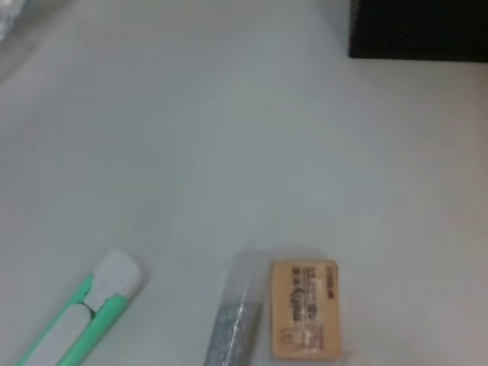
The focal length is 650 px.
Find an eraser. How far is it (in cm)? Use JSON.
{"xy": [306, 308], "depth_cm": 21.1}
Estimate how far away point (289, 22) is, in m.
0.259
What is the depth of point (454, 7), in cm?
21.8
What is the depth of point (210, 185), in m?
0.239
